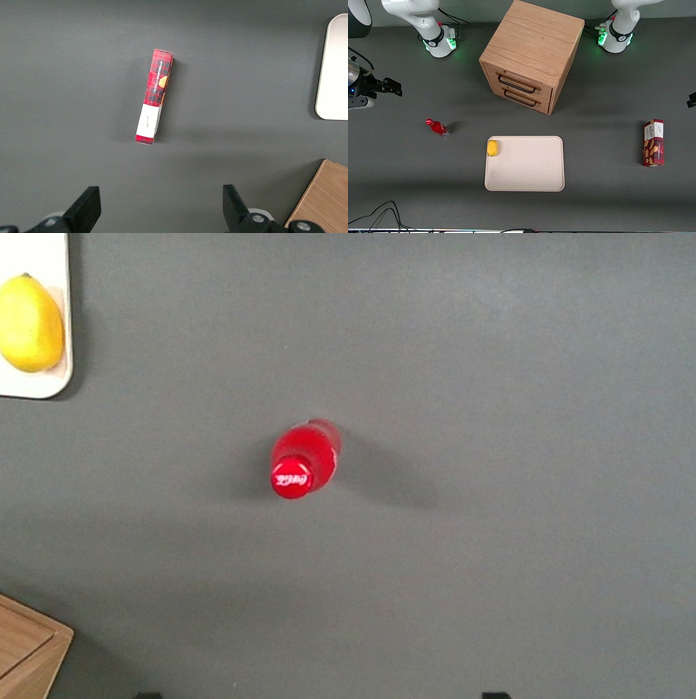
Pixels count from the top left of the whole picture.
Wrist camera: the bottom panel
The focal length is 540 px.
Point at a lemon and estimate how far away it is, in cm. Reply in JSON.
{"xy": [26, 320], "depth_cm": 46.6}
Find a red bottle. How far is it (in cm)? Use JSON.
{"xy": [299, 462], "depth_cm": 36.3}
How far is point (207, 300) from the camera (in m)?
0.505
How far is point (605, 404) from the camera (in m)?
0.528
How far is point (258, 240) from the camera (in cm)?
49.1
